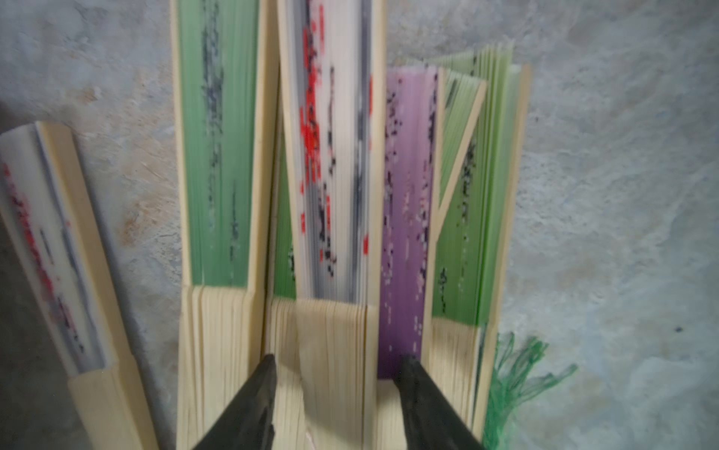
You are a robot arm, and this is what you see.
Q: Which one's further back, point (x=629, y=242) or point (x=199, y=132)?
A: point (x=629, y=242)
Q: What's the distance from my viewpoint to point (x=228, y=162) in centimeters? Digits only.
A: 8.9
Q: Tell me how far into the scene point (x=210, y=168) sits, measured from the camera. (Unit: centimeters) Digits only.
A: 9.1
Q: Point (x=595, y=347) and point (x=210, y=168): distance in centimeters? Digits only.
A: 20.3
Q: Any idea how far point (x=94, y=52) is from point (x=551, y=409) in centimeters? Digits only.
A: 29.0
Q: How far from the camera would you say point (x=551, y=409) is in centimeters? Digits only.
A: 13.5
